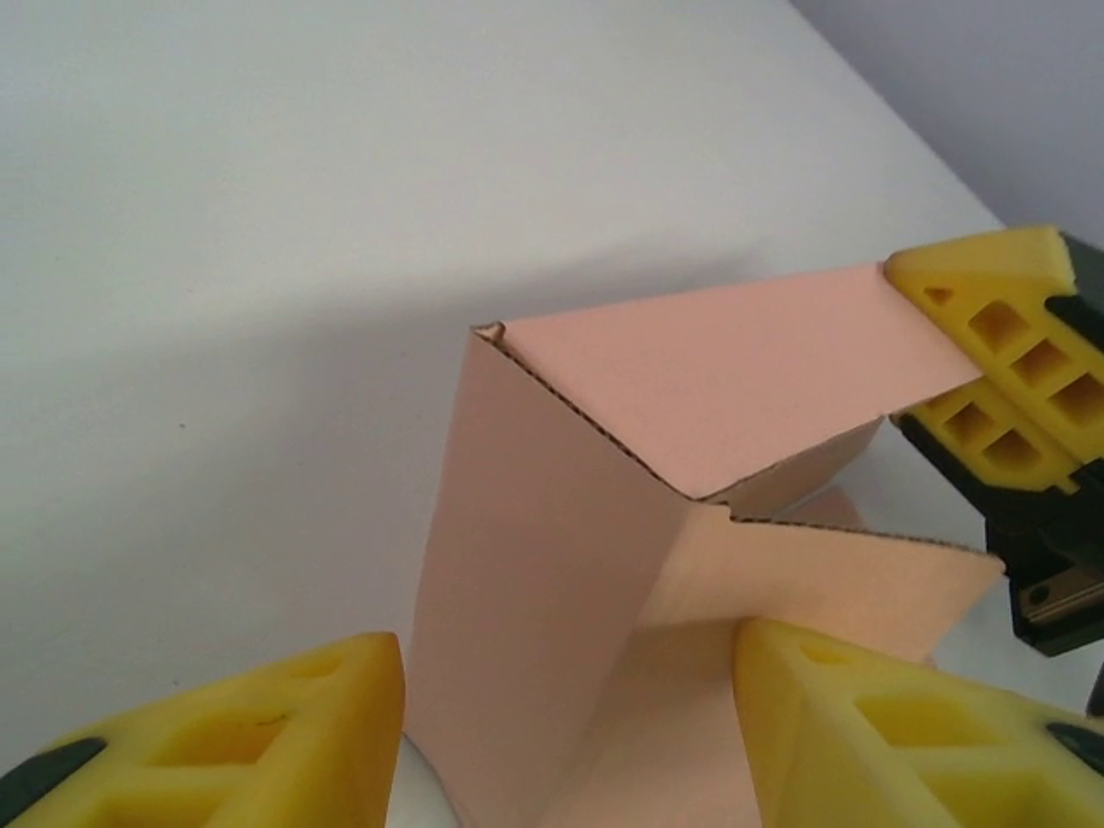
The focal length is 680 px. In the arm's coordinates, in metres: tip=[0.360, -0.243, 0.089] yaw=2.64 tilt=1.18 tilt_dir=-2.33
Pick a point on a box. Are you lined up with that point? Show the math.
Box: at (552, 570)
Where the gripper would land if lowered straight down: (561, 664)
Gap right in the image ≈ -0.006 m
Gap up in the image ≈ 0.009 m
Image right, in the arm's axes = (cos(yaw), sin(yaw)) = (cos(2.64), sin(2.64)) = (-0.877, 0.481)
Image up, in the arm's axes = (-sin(yaw), cos(yaw)) = (-0.481, -0.877)
Move = gap right × image right + gap up × image up = -0.006 × (-0.877, 0.481) + 0.009 × (-0.481, -0.877) = (0.001, -0.011) m
Target = tip + move = (0.360, -0.243) + (0.001, -0.011) = (0.361, -0.254) m
Length of the move = √(0.001² + (-0.011)²) = 0.011 m
Lined up (within 0.02 m)? 0.011 < 0.02, so yes
